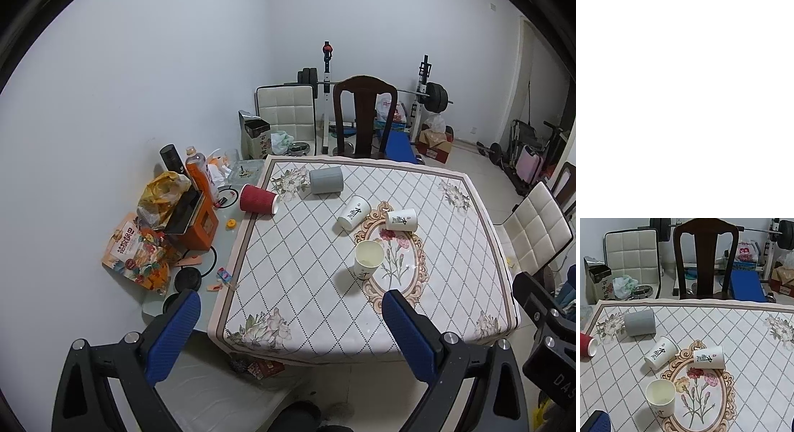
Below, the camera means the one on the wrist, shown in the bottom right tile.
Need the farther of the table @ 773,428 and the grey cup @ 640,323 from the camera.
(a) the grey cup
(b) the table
a
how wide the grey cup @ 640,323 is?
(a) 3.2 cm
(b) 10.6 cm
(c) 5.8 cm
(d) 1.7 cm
b
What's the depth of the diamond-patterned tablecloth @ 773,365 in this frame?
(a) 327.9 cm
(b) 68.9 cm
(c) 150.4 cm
b
